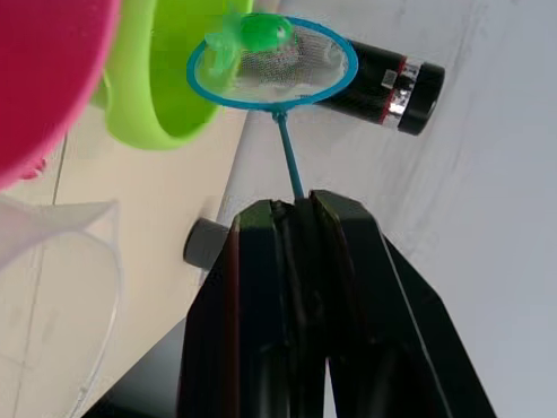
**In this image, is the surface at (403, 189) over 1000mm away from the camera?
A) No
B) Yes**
A

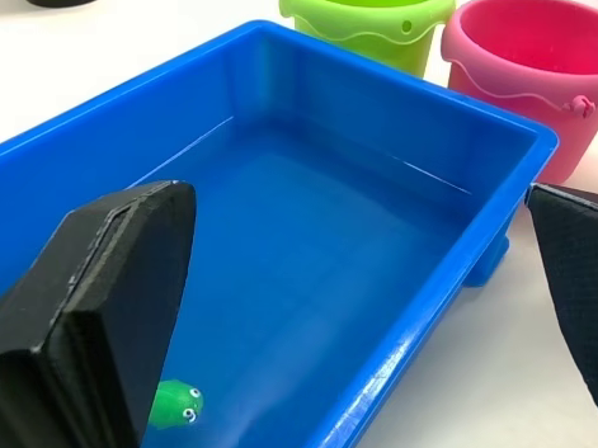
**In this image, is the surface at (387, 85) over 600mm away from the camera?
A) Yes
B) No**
B

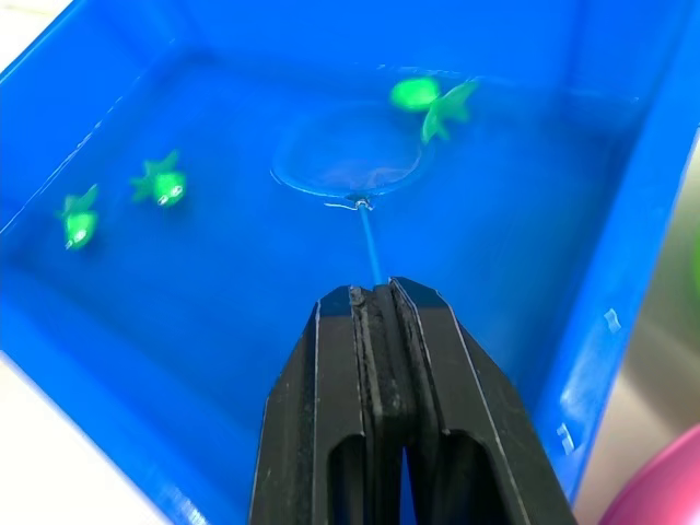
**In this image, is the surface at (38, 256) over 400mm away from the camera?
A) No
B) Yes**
A

